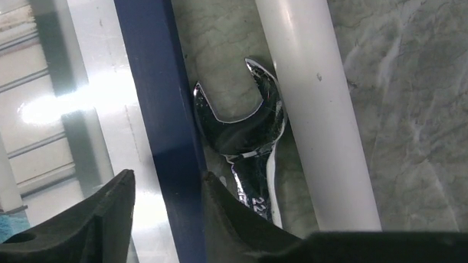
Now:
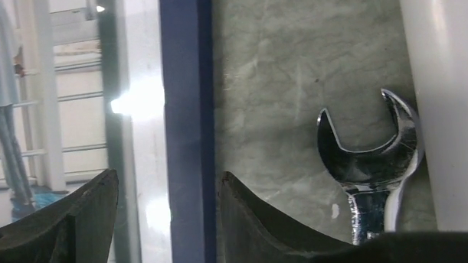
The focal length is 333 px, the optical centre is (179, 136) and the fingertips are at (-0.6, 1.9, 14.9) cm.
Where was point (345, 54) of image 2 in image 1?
[210, 29]
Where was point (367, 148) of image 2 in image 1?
[241, 117]
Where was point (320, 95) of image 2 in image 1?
[193, 71]
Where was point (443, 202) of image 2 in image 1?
[306, 157]
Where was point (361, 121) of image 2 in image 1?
[233, 92]
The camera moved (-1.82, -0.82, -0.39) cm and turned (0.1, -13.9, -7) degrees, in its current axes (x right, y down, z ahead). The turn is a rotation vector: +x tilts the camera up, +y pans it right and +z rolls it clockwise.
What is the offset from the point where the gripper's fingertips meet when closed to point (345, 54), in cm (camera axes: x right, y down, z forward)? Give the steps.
In image 1: (210, 29)
Lens distortion: small
With the camera's turn undone = (210, 29) rotated by (-0.1, 13.9, 7) degrees = (309, 33)
Shift in x = 309 - 345 = -36 px
Pixels from centre = 309 - 179 = 130 px
Depth = (focal length * move right - pixels from centre * move ahead) / shift = (333 * (-1.82) - 130 * (-0.39)) / (-36) = (-606.06 - (-50.7)) / (-36) = -555.36 / (-36) = 15.4 cm
Right of the camera = (x - centre x) * depth / focal length = (345 - 179) * 15.4 / 333 = 7.7 cm
Down from the camera = (y - centre y) * depth / focal length = (54 - 136) * 15.4 / 333 = -3.8 cm
Offset = (right, down, depth) - fingertips = (7.7, -3.8, 15.4) - (-0.6, 1.9, 14.9) = (8.3, -5.7, 0.5) cm
If I closed now, would that point be between the fingertips? no
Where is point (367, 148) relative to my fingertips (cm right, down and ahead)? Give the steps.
In image 1: (241, 117)
Lens distortion: small
With the camera's turn undone = (241, 117) rotated by (-0.1, 13.9, 7) degrees = (332, 130)
Shift in x = 332 - 367 = -35 px
Pixels from centre = 332 - 179 = 153 px
Depth = (focal length * move right - pixels from centre * move ahead) / shift = (333 * (-1.82) - 153 * (-0.39)) / (-35) = (-606.06 - (-59.67)) / (-35) = -546.39 / (-35) = 15.6 cm
Right of the camera = (x - centre x) * depth / focal length = (367 - 179) * 15.6 / 333 = 8.8 cm
Down from the camera = (y - centre y) * depth / focal length = (148 - 136) * 15.6 / 333 = 0.6 cm
Offset = (right, down, depth) - fingertips = (8.8, 0.6, 15.6) - (-0.6, 1.9, 14.9) = (9.4, -1.3, 0.7) cm
If I closed now, would that point be between the fingertips? no
